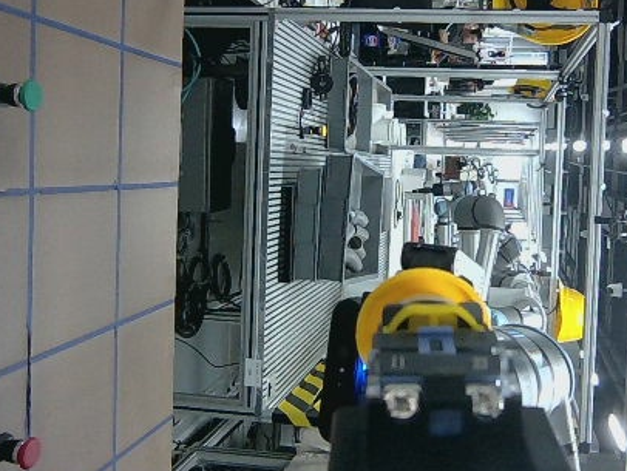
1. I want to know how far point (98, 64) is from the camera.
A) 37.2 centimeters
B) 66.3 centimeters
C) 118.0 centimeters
C
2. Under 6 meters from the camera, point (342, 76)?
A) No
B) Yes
B
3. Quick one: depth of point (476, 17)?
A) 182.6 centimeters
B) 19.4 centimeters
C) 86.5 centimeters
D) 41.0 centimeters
A
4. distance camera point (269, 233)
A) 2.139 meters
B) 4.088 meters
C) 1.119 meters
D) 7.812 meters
A
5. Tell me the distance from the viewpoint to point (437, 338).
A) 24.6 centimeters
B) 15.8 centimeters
B
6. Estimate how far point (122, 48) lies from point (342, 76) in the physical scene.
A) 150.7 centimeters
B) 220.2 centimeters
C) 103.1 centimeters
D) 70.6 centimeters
A
